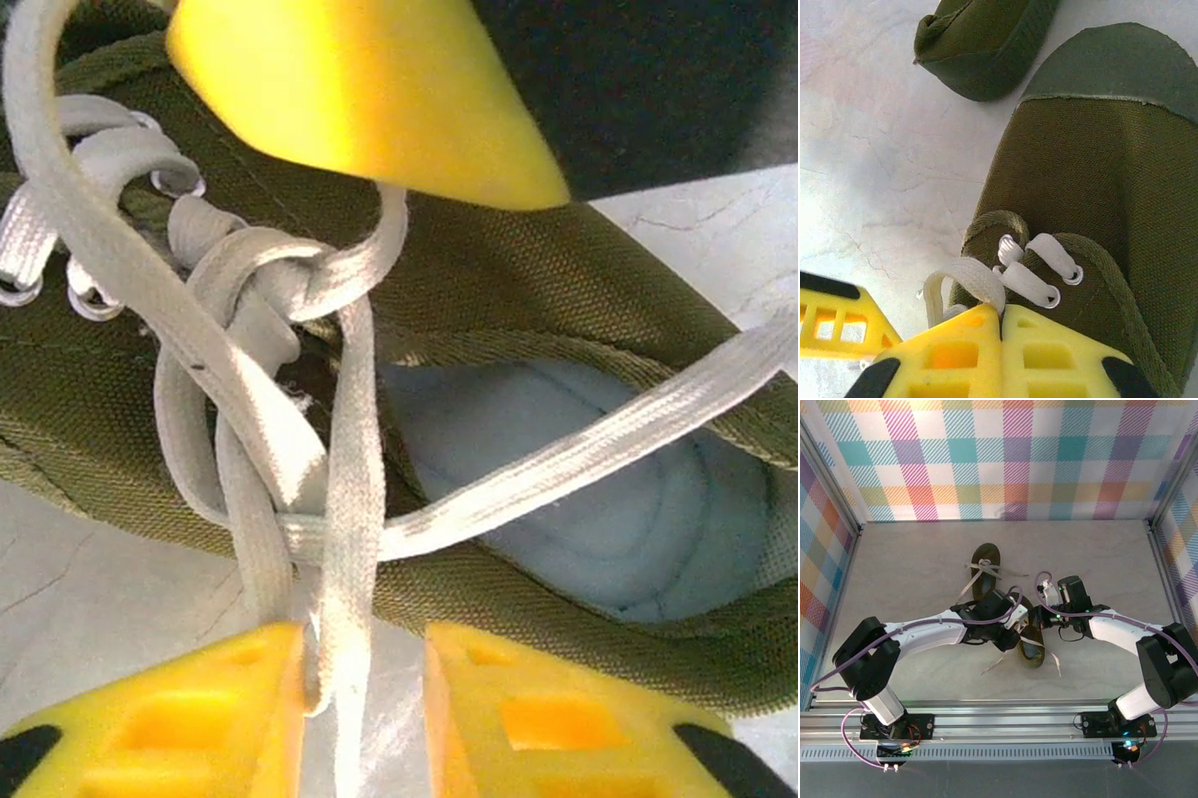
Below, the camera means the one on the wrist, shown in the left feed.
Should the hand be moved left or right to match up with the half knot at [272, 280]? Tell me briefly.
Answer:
Left!
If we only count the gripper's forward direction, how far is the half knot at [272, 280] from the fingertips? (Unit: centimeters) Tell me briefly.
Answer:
2.1 centimetres or so.
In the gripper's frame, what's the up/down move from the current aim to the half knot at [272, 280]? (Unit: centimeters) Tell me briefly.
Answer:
Jog 4.8 centimetres up.
